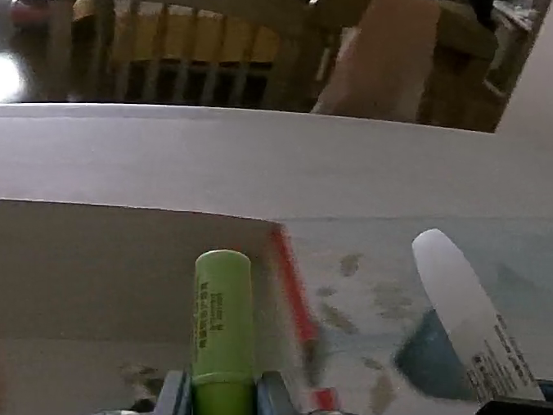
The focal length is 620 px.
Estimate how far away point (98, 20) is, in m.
1.911
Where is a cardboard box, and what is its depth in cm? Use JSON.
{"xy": [71, 299], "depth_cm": 36.7}
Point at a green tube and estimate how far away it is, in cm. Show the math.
Position in the image: (221, 321)
Opposite edges: (193, 394), (253, 393)
Span in the image = √((253 - 193)² + (394 - 393)²) = 60 px
Physical span ≈ 1.4 cm
Distance from the camera = focal length · physical span / span in the image = 620 · 1.4 / 60 = 14.5 cm
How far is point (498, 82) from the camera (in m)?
3.233
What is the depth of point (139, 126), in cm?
60.8
